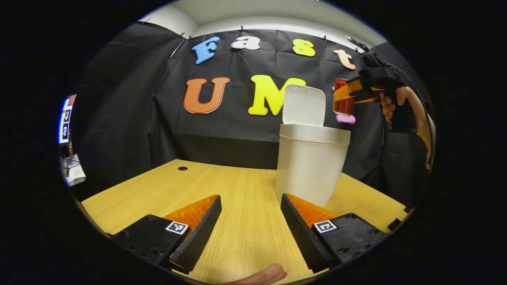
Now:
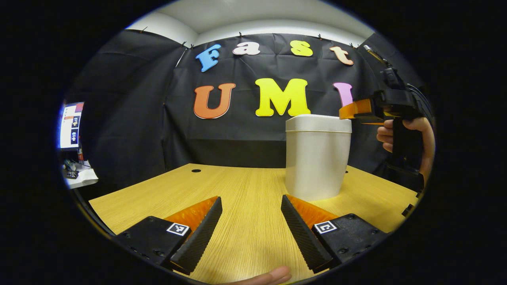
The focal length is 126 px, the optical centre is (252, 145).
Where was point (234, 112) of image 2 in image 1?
[225, 108]
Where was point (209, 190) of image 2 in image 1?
[199, 189]
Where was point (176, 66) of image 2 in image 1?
[170, 57]
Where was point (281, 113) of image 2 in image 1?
[275, 113]
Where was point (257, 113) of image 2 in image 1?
[250, 111]
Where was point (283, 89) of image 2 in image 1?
[279, 88]
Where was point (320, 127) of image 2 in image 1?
[318, 134]
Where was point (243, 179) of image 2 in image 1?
[232, 181]
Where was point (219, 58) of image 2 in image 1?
[216, 51]
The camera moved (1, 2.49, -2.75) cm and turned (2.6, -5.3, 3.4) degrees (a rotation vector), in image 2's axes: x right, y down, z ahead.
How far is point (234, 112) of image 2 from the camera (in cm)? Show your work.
Same point in image 1: (225, 108)
Lens distortion: too large to triangulate
Depth by eye ≈ 74.7 cm
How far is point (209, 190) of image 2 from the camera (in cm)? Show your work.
Same point in image 1: (199, 189)
Lens distortion: too large to triangulate
Depth by eye ≈ 39.9 cm
